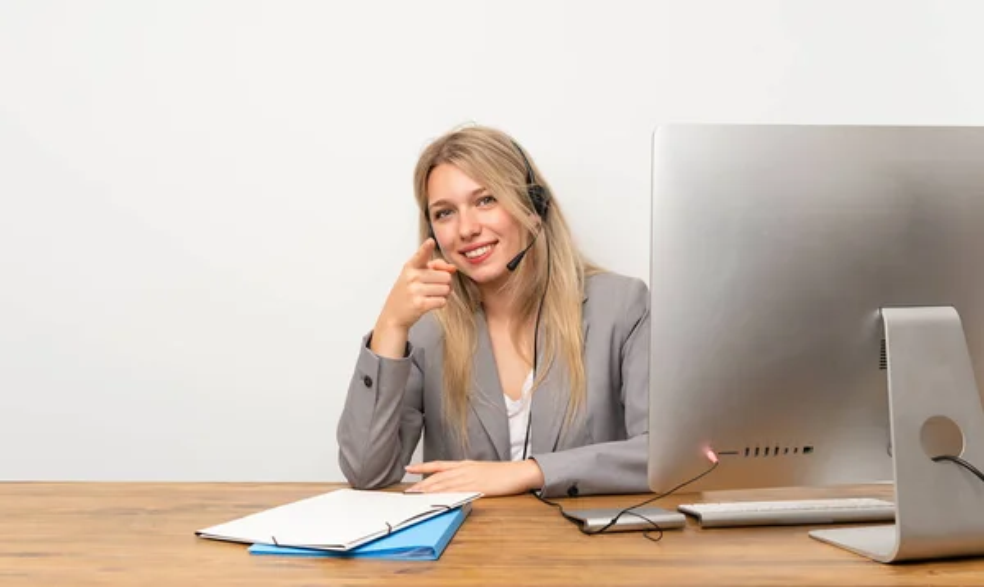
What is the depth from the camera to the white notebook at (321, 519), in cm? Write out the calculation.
Opposite edges: (197, 534), (477, 494)
Physical span across the line of sight ≈ 36.0 cm
Apparent span = √((477 − 197)² + (534 − 494)²) = 283 px
Focal length ≈ 920 px
Distance = focal length × physical span / apparent span = 920 × 36.0 / 283 = 117.0 cm
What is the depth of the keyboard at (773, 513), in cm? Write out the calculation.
Opposite edges: (687, 516), (895, 509)
Physical span across the line of sight ≈ 27.9 cm
Apparent span = √((895 − 687)² + (516 − 509)²) = 208 px
Distance = focal length × physical span / apparent span = 920 × 27.9 / 208 = 123.4 cm
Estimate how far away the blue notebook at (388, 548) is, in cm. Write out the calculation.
Opposite edges: (248, 552), (470, 510)
Physical span across the line of sight ≈ 25.6 cm
Apparent span = √((470 − 248)² + (552 − 510)²) = 226 px
Distance = focal length × physical span / apparent span = 920 × 25.6 / 226 = 104.2 cm
